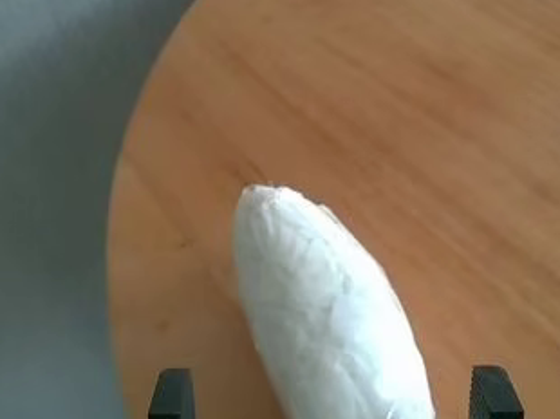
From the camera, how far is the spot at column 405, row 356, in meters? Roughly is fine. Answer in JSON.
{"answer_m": 0.20}
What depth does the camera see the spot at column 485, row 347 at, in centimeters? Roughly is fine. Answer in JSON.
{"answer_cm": 24}
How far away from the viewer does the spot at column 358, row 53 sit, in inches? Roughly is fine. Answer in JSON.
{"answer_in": 13}
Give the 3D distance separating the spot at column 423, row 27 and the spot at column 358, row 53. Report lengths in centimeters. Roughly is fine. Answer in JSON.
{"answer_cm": 3}
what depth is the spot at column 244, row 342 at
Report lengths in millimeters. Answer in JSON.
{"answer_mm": 256}
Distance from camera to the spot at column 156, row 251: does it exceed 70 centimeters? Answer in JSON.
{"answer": false}
